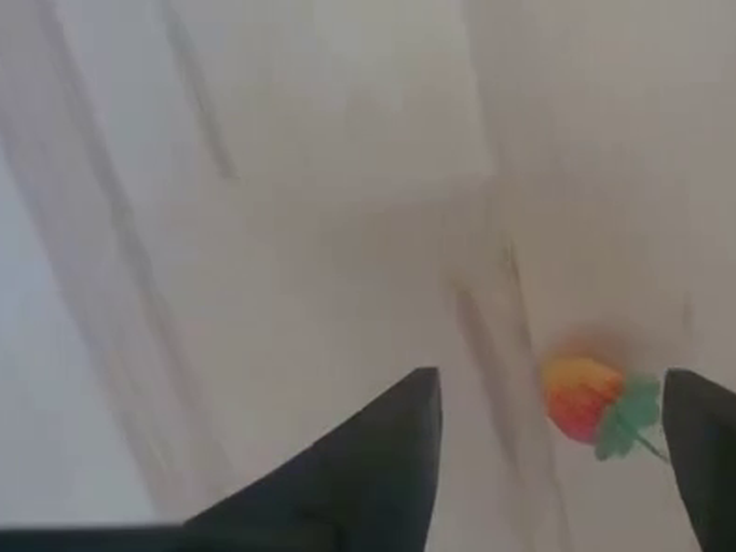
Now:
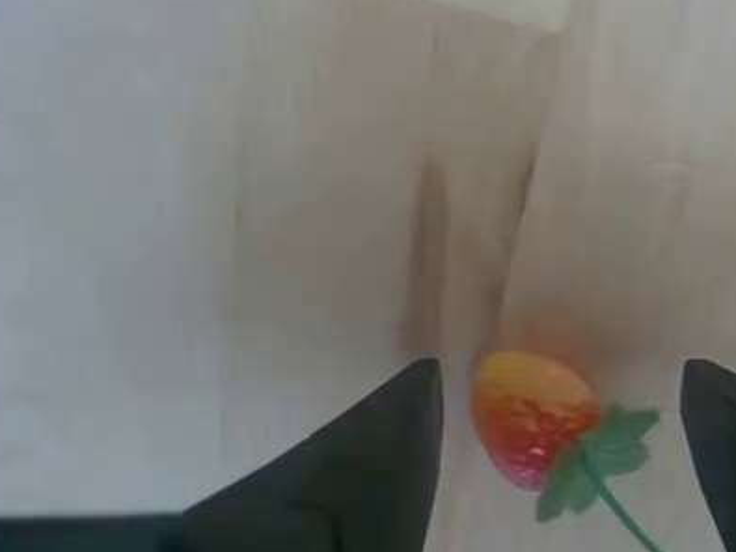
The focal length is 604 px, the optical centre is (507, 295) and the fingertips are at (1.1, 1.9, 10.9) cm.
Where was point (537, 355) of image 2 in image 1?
[572, 362]
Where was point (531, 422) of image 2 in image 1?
[586, 405]
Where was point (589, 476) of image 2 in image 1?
[627, 429]
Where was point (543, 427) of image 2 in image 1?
[594, 407]
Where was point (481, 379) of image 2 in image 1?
[545, 380]
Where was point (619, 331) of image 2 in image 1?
[621, 332]
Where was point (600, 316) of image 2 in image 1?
[601, 326]
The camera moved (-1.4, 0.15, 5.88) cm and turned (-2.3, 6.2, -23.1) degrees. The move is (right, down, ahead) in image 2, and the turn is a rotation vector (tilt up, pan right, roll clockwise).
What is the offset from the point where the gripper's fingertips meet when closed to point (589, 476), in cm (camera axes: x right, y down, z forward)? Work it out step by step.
Same point in image 1: (627, 429)
Lens distortion: small
With the camera's turn undone = (627, 429) rotated by (2.3, -6.2, 23.1) degrees = (505, 426)
Disparity in x = 505 - 589 = -84 px
Pixels from centre = 505 - 507 = -2 px
Depth = (focal length * move right - pixels from centre * move ahead) / disparity = (604 * (-1.4) - (-2) * 5.88) / (-84) = (-845.6 - (-11.76)) / (-84) = -833.84 / (-84) = 9.9 cm
Right of the camera = (x - centre x) * depth / focal length = (589 - 507) * 9.9 / 604 = 1.3 cm
Down from the camera = (y - centre y) * depth / focal length = (476 - 295) * 9.9 / 604 = 3.0 cm
Offset = (right, down, depth) - fingertips = (1.3, 3.0, 9.9) - (1.1, 1.9, 10.9) = (0.2, 1.1, -1.0) cm
Would the fingertips close on that exact spot? yes
